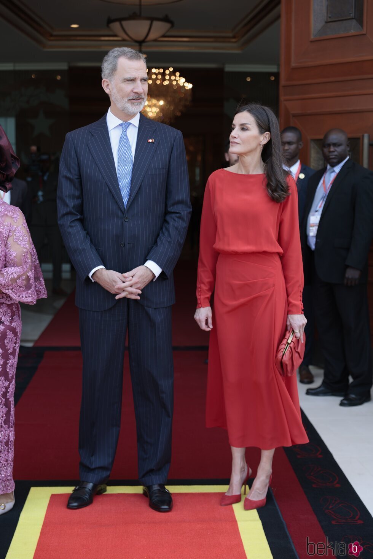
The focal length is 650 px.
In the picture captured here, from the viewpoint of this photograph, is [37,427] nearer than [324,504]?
No

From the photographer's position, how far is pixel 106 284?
8.80ft

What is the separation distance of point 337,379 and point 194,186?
1131cm

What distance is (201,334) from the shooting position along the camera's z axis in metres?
6.63

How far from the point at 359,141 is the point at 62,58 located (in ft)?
20.3

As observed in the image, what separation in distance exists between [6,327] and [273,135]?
140 cm

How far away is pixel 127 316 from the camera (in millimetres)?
2826

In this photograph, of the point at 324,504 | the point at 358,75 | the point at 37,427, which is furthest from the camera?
the point at 358,75

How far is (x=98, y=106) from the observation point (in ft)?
45.1

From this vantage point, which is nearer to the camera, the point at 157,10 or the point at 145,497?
the point at 145,497

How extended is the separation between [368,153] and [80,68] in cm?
706

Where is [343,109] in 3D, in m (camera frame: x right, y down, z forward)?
(1.21, -1.31, 5.01)

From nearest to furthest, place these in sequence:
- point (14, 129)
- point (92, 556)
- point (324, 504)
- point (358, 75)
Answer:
point (92, 556) → point (324, 504) → point (358, 75) → point (14, 129)

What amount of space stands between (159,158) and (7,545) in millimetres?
1684

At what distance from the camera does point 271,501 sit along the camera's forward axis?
9.64ft

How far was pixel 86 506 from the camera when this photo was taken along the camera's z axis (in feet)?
9.36

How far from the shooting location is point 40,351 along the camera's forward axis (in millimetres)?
5820

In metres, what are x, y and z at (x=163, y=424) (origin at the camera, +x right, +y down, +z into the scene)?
(-0.10, 0.64, 2.86)

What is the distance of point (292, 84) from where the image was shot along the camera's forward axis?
521 cm

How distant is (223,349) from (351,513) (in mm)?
919

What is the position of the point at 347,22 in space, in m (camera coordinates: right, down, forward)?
(1.22, -1.95, 4.91)

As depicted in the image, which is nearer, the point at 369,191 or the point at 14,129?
the point at 369,191

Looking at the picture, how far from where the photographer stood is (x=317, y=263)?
4.50 m
